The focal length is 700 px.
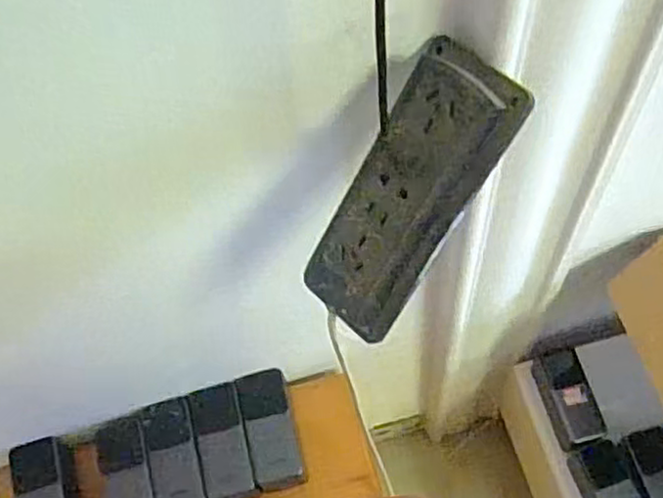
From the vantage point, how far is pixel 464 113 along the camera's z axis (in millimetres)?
409

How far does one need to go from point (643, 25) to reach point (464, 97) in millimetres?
144

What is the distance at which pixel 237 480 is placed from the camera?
74.8 centimetres

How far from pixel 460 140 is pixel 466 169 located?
19mm

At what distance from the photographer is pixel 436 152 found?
417mm

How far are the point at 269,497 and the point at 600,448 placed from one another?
0.433 meters

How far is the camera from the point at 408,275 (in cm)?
44.9

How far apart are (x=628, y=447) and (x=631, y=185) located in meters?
0.332

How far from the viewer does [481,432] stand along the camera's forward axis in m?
1.215

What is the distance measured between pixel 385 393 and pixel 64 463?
553mm

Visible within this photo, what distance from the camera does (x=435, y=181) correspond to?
1.383ft

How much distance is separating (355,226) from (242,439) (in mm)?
409

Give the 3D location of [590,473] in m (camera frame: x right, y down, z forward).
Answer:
(0.334, 0.288, 0.838)

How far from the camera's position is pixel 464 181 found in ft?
1.392

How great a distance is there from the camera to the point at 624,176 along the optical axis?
2.808ft

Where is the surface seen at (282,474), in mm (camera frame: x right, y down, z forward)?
(-53, 255, 759)

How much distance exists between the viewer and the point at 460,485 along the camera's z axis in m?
1.215

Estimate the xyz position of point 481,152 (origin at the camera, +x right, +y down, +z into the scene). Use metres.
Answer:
(0.090, -0.054, 0.418)
